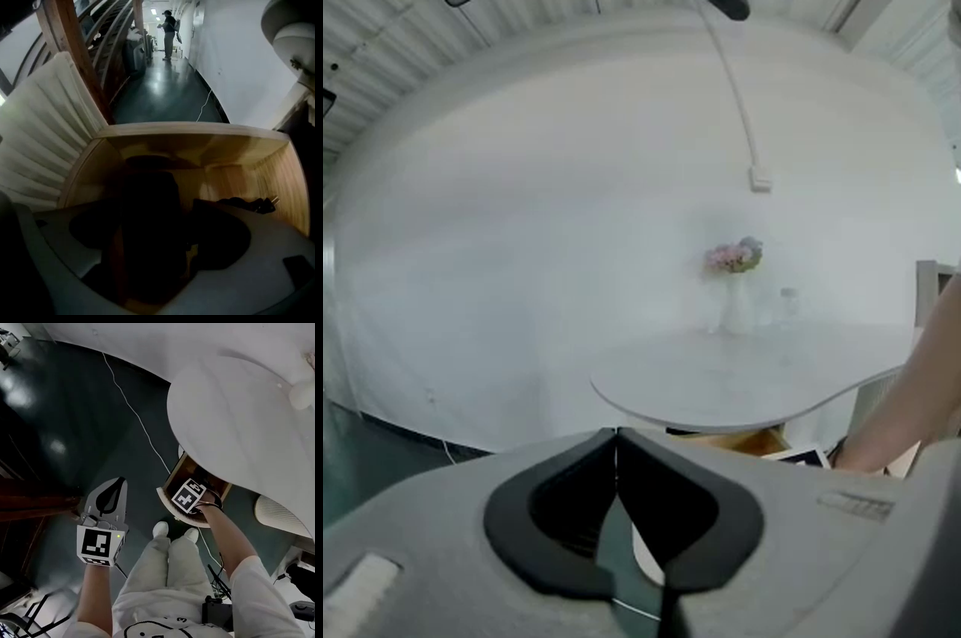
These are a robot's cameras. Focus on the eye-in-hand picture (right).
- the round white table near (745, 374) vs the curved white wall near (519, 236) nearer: The round white table.
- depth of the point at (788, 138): 78.8 centimeters.
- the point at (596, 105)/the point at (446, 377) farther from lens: The point at (446, 377).
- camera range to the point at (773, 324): 86.4 centimeters.
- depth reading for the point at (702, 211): 84.6 centimeters.
